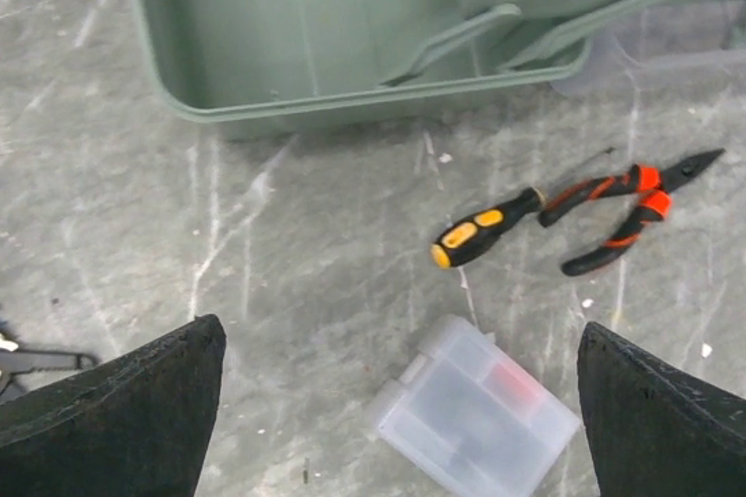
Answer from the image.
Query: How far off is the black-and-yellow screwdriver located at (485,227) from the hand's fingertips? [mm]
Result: 235 millimeters
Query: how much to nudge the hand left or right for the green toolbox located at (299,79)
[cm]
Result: 7.6 centimeters to the left
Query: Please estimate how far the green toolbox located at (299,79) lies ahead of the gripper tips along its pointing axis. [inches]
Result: 9.6 inches
